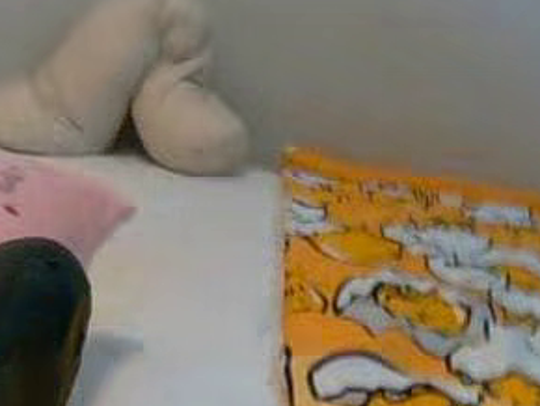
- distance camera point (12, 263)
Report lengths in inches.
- Roughly 3.6 inches.
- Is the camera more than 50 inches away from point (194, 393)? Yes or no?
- No.
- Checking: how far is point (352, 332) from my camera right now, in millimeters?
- Roughly 725 millimeters.
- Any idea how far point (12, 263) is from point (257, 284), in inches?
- Roughly 29.7 inches.
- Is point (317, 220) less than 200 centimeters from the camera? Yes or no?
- Yes.
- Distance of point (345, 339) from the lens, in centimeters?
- Roughly 70.3 centimeters.
